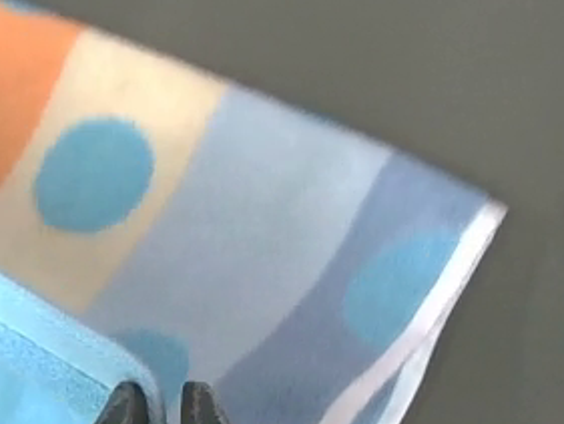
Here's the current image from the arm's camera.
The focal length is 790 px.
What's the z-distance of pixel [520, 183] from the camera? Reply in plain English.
Around 27.0 cm.
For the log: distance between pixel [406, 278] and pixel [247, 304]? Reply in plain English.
They're about 5.3 cm apart.
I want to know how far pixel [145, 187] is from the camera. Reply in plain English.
It's roughly 28.5 cm from the lens.
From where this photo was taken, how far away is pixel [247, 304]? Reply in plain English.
Pixel [247, 304] sits about 26.9 cm away.
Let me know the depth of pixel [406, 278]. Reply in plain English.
It's about 26.5 cm away.
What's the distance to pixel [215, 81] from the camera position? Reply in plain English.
About 29.4 cm from the camera.
